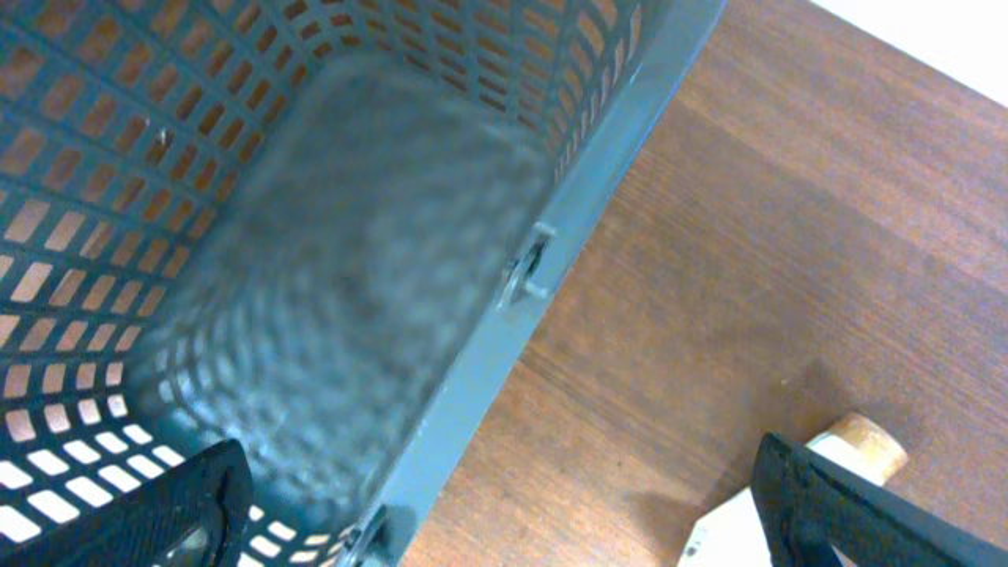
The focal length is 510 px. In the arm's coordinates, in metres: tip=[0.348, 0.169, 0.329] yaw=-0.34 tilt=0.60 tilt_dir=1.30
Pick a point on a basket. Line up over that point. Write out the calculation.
Basket: pixel (309, 174)
Where the gripper would land: (523, 383)
Gap right in the image ≈ -0.179 m
Gap up in the image ≈ 0.170 m
Image right, in the arm's axes = (cos(yaw), sin(yaw)) = (cos(-0.34), sin(-0.34)) = (0.943, -0.333)
Image up, in the arm's axes = (-sin(yaw), cos(yaw)) = (0.333, 0.943)
Move = gap right × image right + gap up × image up = -0.179 × (0.943, -0.333) + 0.170 × (0.333, 0.943) = (-0.112, 0.220) m
Target = tip + move = (0.348, 0.169) + (-0.112, 0.220) = (0.236, 0.389) m
Distance to move = √((-0.112)² + 0.220²) = 0.247 m
Lined up already (within 0.02 m)? 0.247 ≥ 0.02, so no
